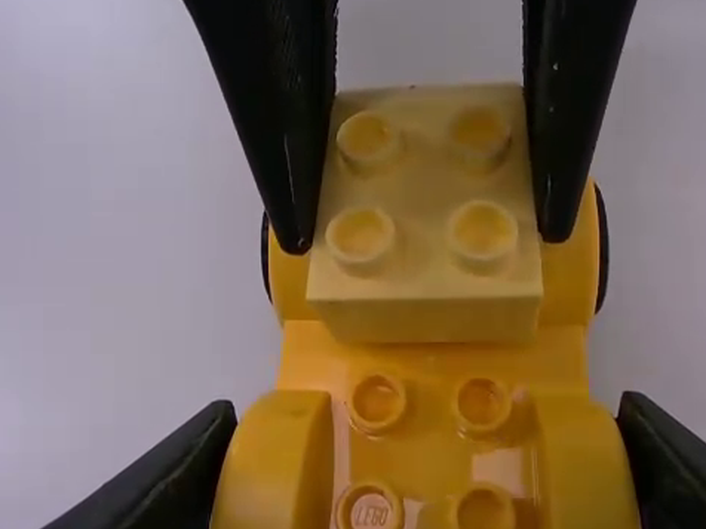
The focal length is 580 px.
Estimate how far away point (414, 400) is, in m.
0.098
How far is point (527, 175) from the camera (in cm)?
9.1
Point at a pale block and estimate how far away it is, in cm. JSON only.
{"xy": [423, 220], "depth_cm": 8.9}
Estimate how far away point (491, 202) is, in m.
0.085
